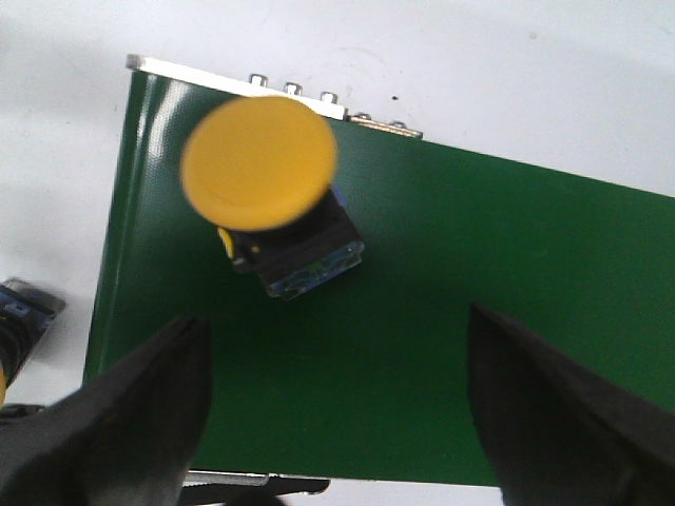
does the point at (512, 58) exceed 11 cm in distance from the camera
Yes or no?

yes

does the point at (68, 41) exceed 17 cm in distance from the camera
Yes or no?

yes

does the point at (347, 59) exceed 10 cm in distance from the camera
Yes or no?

yes

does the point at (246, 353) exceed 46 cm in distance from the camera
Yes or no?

no

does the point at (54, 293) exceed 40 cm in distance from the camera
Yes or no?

no

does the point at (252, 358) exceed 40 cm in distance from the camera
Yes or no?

no

